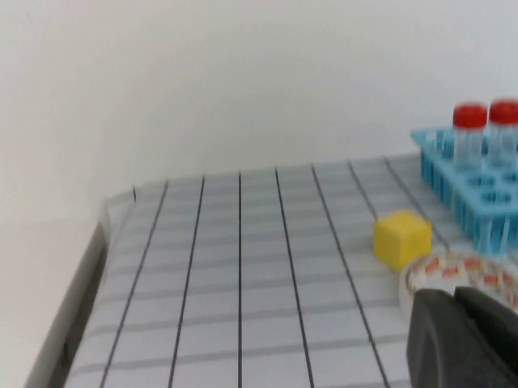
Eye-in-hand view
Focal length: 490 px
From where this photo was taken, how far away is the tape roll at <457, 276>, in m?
Approximately 0.432 meters.
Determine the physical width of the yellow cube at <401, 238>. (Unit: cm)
Somewhere near 5.7 centimeters.
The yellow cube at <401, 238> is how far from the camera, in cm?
42.7 centimeters or so.
